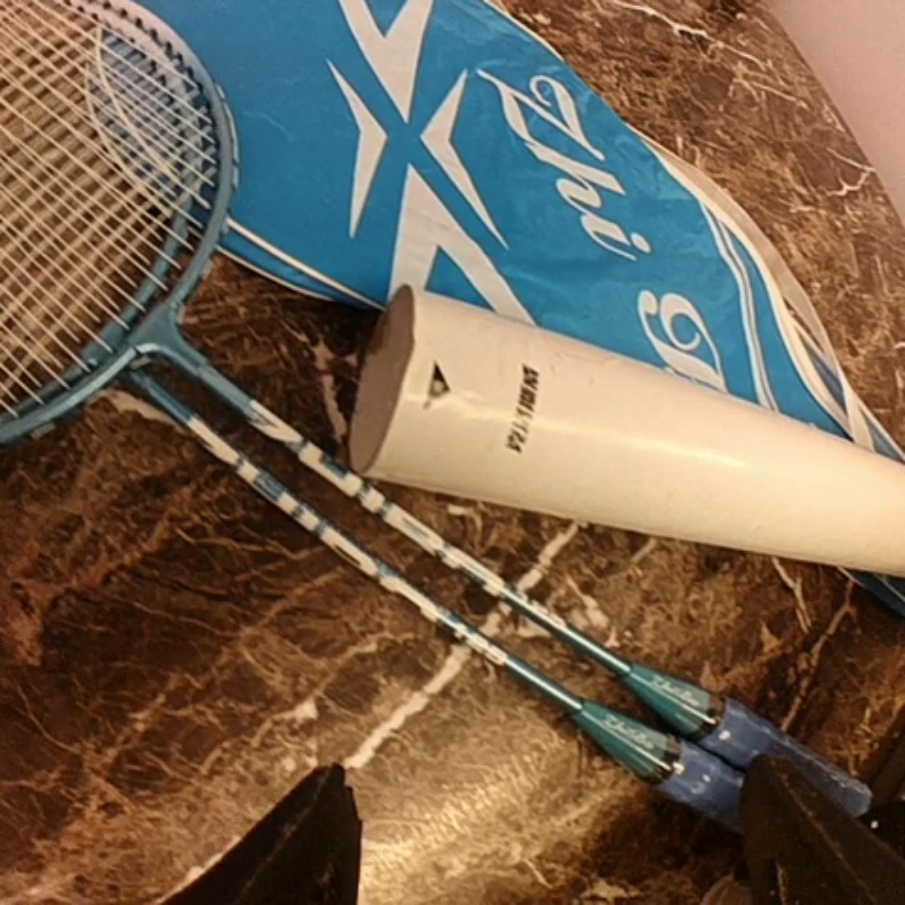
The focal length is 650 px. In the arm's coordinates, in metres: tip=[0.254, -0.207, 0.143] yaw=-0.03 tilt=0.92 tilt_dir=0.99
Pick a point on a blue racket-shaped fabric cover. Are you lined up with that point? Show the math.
Blue racket-shaped fabric cover: pixel (427, 149)
Spot straight below the gripper: (329, 725)
Gap right in the picture ≈ 0.015 m
Gap up in the picture ≈ 0.239 m
Picture right, in the arm's axes = (cos(yaw), sin(yaw)) = (cos(-0.03), sin(-0.03)) = (1.000, -0.030)
Picture up, in the arm's axes = (-sin(yaw), cos(yaw)) = (0.030, 1.000)
Move = gap right · picture right + gap up · picture up = 0.015 · (1.000, -0.030) + 0.239 · (0.030, 1.000) = (0.022, 0.239) m
Goal = tip + move = (0.254, -0.207) + (0.022, 0.239) = (0.276, 0.032) m
Distance to move = √(0.022² + 0.239²) = 0.240 m
Lined up (within 0.02 m)? 0.240 ≥ 0.02, so no
